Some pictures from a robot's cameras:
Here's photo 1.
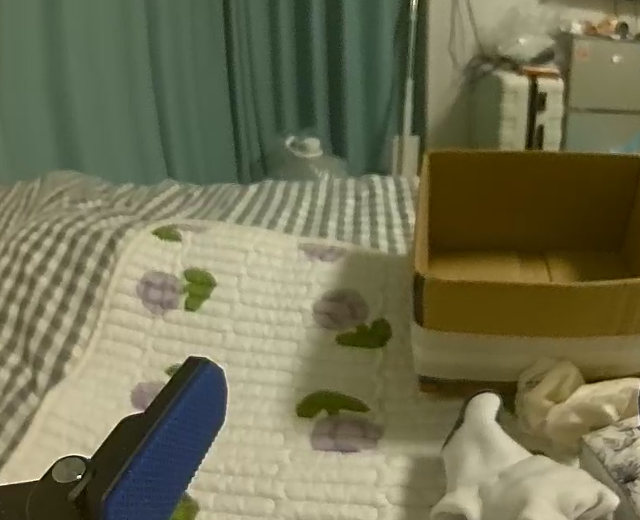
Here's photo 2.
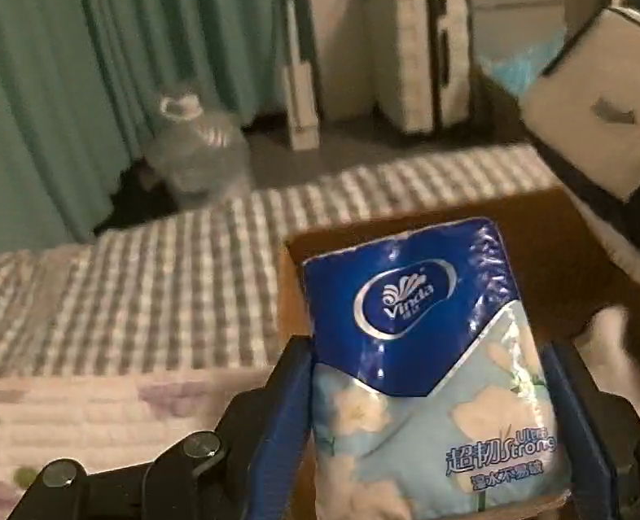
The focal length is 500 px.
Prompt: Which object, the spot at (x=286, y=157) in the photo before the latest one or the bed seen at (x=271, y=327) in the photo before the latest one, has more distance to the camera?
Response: spot at (x=286, y=157) in the photo before the latest one

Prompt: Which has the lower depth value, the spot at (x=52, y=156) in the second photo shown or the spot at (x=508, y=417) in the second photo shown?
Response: spot at (x=508, y=417) in the second photo shown

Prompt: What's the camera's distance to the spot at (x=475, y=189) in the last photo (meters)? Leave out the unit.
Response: 0.414

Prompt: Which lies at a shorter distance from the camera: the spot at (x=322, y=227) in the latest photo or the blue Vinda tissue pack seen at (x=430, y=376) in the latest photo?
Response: blue Vinda tissue pack seen at (x=430, y=376) in the latest photo

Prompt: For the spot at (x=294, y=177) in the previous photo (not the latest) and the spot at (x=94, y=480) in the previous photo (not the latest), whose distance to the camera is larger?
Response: spot at (x=294, y=177) in the previous photo (not the latest)

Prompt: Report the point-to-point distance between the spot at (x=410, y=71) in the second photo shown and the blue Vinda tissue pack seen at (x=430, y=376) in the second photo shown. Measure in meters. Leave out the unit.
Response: 1.700

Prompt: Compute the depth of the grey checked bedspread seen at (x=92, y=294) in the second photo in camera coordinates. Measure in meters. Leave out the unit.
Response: 0.402

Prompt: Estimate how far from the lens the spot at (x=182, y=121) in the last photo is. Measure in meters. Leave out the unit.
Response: 1.401

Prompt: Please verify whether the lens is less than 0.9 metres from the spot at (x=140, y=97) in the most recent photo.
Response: nope

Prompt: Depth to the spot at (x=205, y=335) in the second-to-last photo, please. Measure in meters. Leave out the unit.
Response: 0.413

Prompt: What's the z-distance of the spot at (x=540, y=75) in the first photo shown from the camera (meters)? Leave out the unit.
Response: 1.654

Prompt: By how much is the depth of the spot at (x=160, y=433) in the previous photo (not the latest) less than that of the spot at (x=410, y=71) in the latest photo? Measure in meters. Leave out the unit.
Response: 1.546

